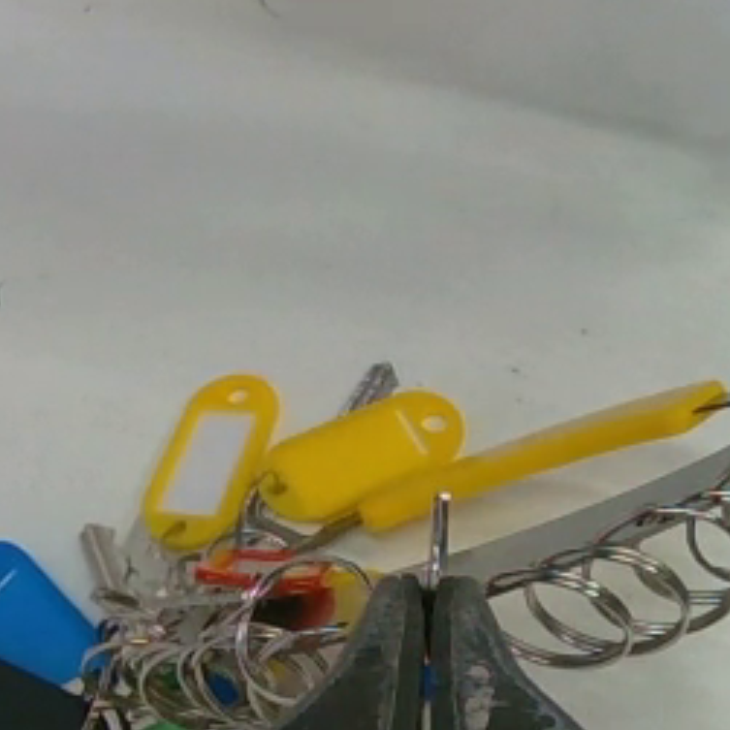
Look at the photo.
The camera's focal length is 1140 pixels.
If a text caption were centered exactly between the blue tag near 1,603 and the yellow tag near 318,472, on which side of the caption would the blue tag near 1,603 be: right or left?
Left
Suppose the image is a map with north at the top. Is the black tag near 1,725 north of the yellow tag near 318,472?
No
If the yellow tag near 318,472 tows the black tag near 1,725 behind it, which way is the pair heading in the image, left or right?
Right
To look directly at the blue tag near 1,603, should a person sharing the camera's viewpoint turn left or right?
Left
